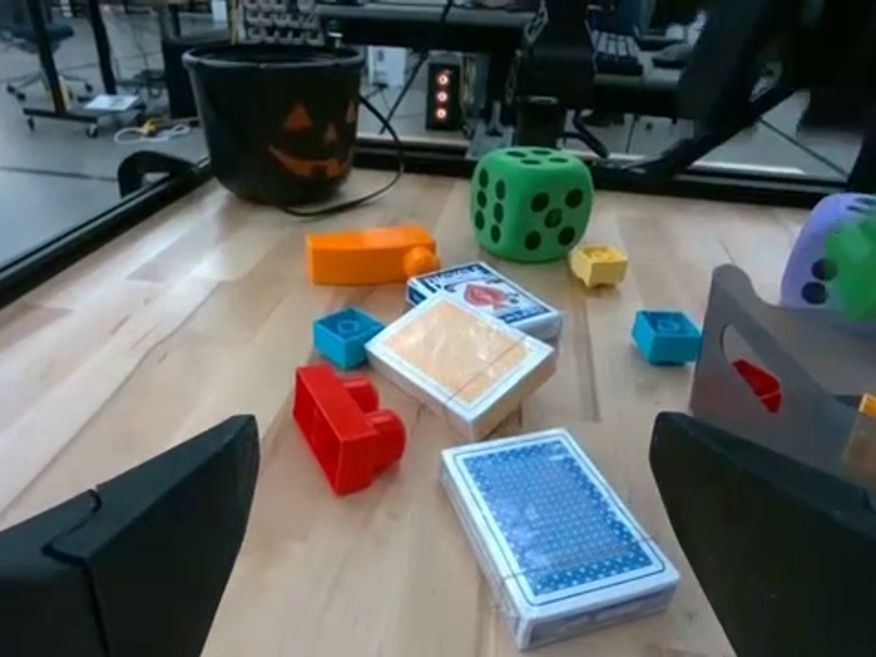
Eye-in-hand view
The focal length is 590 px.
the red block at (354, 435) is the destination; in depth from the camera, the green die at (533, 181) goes closer
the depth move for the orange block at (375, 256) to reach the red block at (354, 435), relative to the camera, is closer
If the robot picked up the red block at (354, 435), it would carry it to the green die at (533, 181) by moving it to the right in the frame.
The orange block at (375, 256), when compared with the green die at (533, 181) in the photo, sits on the left.
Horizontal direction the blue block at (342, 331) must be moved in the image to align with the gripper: right.
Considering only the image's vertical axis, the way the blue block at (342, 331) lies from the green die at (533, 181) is down.
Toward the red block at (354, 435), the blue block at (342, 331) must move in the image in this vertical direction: down.
